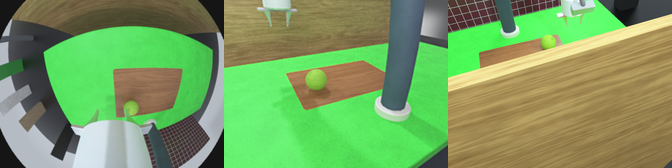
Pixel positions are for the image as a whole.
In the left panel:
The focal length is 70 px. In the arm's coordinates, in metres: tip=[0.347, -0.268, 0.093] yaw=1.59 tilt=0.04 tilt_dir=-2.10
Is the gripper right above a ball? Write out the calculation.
Ball: pixel (131, 107)
Where the gripper would land: (113, 79)
Gap right in the image: about 0.072 m
Gap up in the image: about -0.093 m
Image right, in the arm's axes = (cos(yaw), sin(yaw)) = (cos(1.59), sin(1.59)) = (-0.019, 1.000)
Image up, in the arm's axes = (-sin(yaw), cos(yaw)) = (-1.000, -0.019)
Move = gap right * image right + gap up * image up = 0.072 * (-0.019, 1.000) + (-0.093) * (-1.000, -0.019) = (0.092, 0.074) m
New position = tip + move = (0.347, -0.268) + (0.092, 0.074) = (0.439, -0.194) m
Length of the move = sqrt(0.092^2 + 0.074^2) = 0.118 m
Lined up (within 0.02 m)? 0.118 >= 0.02, so no
